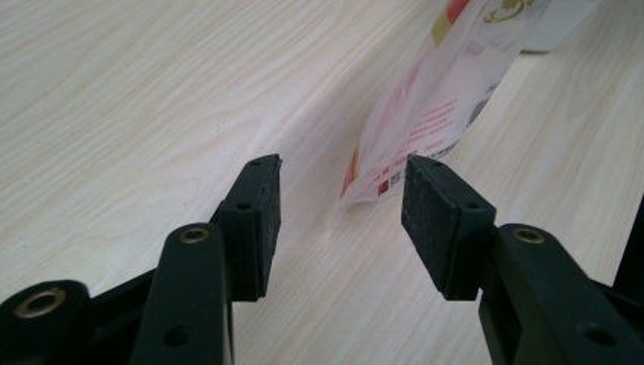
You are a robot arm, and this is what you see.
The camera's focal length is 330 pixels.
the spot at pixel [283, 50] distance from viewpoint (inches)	9.9
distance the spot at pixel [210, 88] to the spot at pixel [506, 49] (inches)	7.1
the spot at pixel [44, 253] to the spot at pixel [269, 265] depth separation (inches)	3.2
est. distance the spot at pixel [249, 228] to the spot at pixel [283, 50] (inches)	8.1
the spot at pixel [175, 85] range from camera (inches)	9.0
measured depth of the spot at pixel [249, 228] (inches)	3.1
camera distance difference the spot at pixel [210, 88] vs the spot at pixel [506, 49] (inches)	3.6
